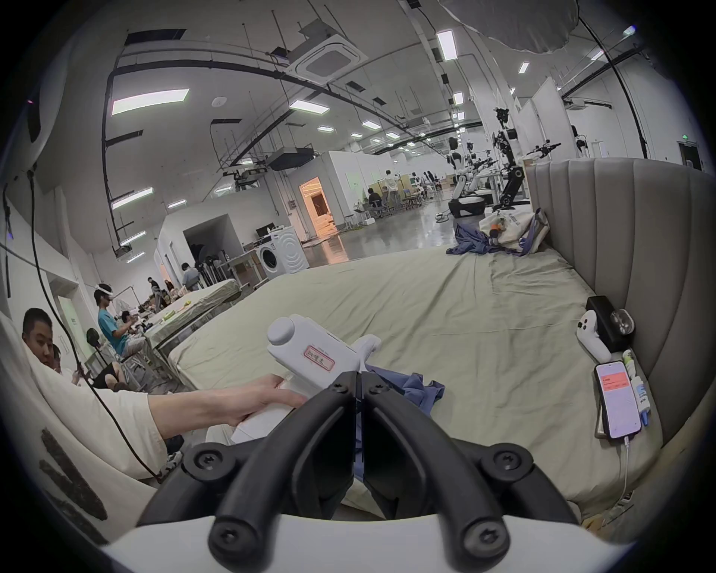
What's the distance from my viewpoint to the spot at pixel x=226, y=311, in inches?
Its depth is about 53.6 in.
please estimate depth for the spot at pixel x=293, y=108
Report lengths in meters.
Around 3.418 m.
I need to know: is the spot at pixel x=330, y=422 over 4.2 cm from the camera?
Yes
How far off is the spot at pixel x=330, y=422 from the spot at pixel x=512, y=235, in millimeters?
Best guess: 979 mm.
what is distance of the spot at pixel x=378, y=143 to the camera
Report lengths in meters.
6.842 m.
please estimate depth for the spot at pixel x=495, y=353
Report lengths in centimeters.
It's roughly 37.0 cm from the lens.
